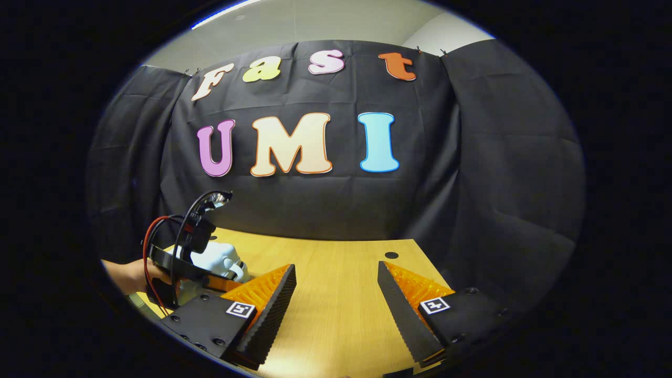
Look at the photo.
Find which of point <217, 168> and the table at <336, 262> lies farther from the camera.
point <217, 168>

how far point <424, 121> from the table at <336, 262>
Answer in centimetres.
84.2 centimetres

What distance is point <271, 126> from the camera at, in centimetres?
68.0 centimetres

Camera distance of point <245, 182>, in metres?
0.718 metres

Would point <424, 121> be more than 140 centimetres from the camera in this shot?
no

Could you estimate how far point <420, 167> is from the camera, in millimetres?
719 millimetres

